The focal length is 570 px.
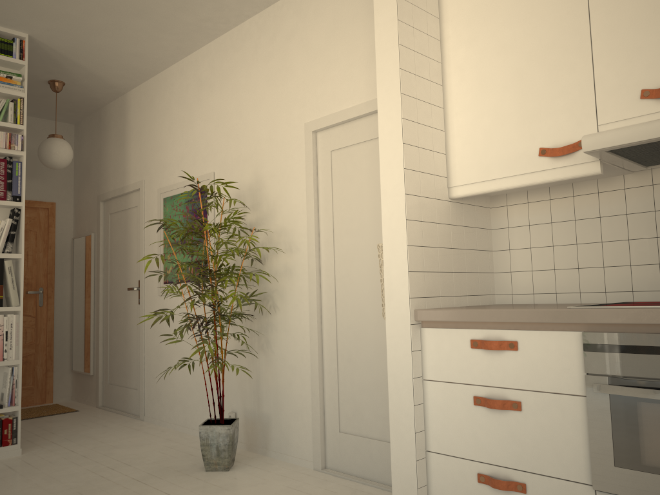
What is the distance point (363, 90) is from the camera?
10.3ft

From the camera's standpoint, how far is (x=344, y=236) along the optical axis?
3.24 m

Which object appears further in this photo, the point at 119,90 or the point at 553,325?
the point at 119,90

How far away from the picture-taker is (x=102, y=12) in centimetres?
378

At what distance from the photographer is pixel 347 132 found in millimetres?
3247

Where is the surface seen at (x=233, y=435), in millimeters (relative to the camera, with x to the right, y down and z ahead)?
(-560, 1116, 3322)

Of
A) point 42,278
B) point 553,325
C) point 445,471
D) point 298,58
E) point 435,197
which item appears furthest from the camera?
point 42,278

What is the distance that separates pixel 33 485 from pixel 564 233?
119 inches

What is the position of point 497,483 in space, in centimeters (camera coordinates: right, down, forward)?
(54, 77, 184)

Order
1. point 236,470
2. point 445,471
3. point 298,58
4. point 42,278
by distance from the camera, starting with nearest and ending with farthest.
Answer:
point 445,471 → point 236,470 → point 298,58 → point 42,278

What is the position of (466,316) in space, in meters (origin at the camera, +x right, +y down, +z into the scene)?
(0.46, 0.25, 1.94)

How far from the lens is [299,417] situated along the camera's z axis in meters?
3.39

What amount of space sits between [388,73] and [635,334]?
126 centimetres

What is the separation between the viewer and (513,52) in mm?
2136

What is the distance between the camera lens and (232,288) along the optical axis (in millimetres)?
3931

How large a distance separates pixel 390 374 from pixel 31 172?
16.5ft

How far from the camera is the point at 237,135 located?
13.0 ft

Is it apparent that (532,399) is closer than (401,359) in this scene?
Yes

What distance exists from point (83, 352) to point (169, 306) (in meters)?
1.70

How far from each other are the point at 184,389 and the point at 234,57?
248 cm

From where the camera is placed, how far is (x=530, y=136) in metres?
2.07

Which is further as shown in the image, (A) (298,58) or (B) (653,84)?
(A) (298,58)

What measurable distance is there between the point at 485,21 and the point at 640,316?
128 cm
